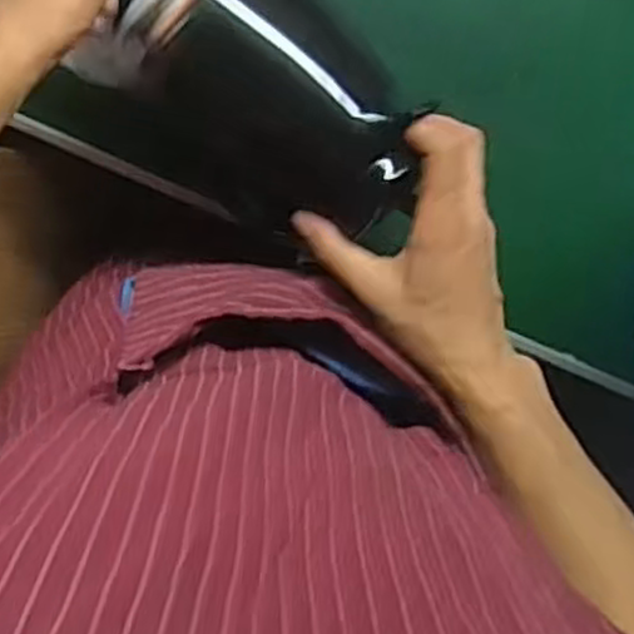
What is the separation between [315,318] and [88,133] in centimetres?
21.8

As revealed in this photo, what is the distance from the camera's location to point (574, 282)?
0.704 meters

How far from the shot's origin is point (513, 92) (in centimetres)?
67.4

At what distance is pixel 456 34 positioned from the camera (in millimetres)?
660

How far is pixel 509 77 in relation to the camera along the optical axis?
0.673m

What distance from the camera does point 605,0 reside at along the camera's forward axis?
64.7 cm

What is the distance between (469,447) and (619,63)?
0.319m

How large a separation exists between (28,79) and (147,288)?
15.5 centimetres

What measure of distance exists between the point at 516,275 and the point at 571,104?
5.16 inches

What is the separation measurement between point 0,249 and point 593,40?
18.13 inches

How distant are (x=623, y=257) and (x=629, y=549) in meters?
0.275

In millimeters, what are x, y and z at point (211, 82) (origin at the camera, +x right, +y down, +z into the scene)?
(-68, -152, 583)

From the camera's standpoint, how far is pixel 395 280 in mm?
517

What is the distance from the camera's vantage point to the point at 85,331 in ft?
1.824

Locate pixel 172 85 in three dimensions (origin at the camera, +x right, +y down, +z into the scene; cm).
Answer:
(-9.4, -15.1, 58.7)

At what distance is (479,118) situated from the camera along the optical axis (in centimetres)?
68.4

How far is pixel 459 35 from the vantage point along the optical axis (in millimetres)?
661

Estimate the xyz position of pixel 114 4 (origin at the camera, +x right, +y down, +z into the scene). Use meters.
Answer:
(-0.112, -0.174, 0.493)
